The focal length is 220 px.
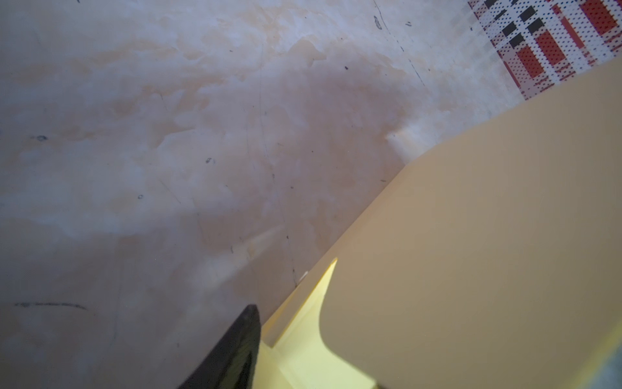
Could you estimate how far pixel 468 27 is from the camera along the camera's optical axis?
452 mm

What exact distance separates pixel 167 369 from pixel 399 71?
33.7cm

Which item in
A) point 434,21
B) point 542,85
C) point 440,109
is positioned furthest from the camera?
point 542,85

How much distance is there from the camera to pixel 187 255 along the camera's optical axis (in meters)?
0.123

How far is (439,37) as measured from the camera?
1.219 ft

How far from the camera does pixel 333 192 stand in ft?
0.586

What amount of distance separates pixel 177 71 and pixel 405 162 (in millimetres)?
211

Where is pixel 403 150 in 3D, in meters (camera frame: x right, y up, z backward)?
(0.094, 0.042, -0.235)

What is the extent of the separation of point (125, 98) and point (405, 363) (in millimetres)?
187

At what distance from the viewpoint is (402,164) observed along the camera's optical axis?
226 mm

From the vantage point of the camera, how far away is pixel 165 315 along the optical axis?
11.1 cm

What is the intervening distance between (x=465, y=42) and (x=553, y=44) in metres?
0.217

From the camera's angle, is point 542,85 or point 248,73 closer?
point 248,73

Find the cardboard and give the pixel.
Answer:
(471, 236)

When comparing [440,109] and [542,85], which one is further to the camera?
[542,85]

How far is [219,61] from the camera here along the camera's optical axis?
0.559 feet

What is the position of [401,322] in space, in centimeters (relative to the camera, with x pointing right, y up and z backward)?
(2.7, -3.8, -6.8)

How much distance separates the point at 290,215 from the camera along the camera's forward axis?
0.515 feet
